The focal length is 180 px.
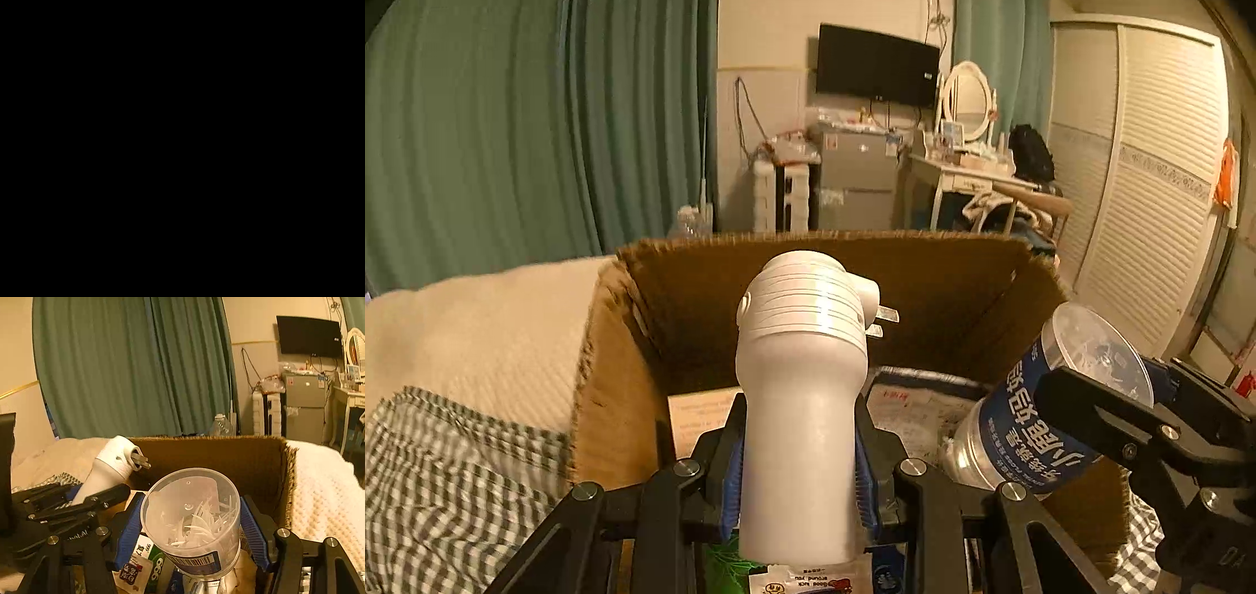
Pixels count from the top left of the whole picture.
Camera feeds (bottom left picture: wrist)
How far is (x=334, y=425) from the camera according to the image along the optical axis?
4.411 feet

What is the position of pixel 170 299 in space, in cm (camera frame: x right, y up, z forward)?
(-18.5, 180.9, 164.9)

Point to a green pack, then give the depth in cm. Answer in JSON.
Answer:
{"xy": [156, 569], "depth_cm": 18.3}

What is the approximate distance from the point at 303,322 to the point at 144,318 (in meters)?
1.76

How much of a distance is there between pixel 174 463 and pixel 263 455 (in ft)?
0.43

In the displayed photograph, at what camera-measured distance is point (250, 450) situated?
0.681 ft

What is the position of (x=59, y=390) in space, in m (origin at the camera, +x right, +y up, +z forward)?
(-0.856, 0.382, 0.980)

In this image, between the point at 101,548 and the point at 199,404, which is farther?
the point at 199,404

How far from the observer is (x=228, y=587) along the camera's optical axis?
146 mm

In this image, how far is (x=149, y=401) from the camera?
1.98 m

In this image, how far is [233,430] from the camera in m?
1.70

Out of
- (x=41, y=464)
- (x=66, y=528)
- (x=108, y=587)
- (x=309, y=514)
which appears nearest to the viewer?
(x=108, y=587)

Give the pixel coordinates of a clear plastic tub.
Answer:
[193,516]

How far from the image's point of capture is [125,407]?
5.304ft

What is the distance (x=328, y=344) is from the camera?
108.6cm

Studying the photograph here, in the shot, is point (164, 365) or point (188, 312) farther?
point (164, 365)

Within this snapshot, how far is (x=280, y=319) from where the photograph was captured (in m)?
1.23

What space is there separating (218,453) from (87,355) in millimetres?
1424

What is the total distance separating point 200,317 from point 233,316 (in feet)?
1.27
